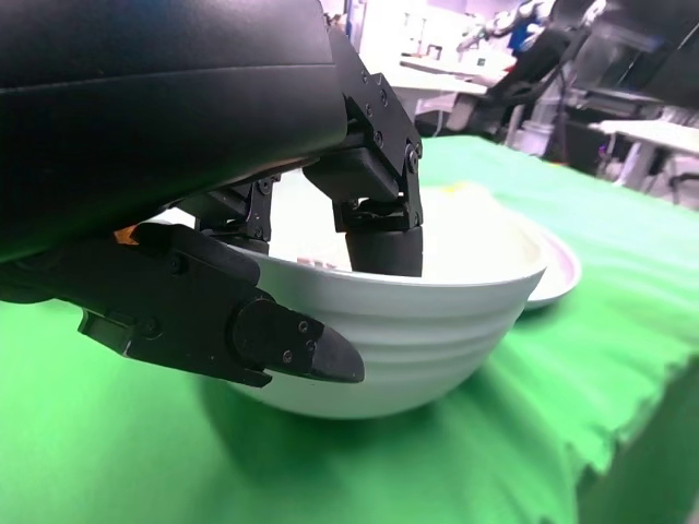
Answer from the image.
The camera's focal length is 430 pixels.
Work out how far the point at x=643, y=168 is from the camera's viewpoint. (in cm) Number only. 174.1
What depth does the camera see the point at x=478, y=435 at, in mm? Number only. 240
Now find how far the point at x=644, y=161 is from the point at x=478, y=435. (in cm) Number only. 191.0
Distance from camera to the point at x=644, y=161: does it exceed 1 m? yes
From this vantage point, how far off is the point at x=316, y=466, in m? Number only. 0.209
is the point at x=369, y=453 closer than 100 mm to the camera no
